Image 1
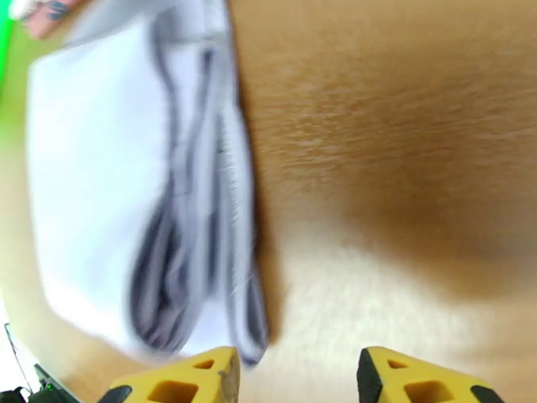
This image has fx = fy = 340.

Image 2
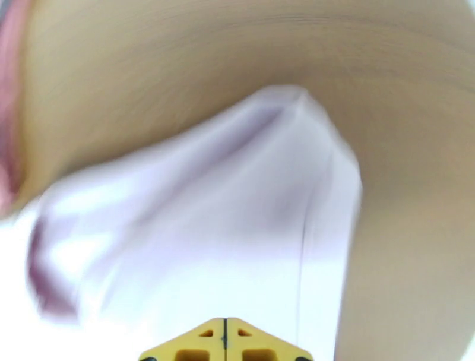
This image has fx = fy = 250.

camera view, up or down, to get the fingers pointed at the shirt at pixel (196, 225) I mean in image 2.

up

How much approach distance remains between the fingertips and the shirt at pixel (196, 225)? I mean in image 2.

4.6 cm

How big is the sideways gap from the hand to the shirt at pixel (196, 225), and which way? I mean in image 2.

1.9 cm left

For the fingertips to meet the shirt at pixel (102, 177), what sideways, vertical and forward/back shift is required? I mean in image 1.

13.6 cm left, 0.4 cm up, 11.0 cm forward

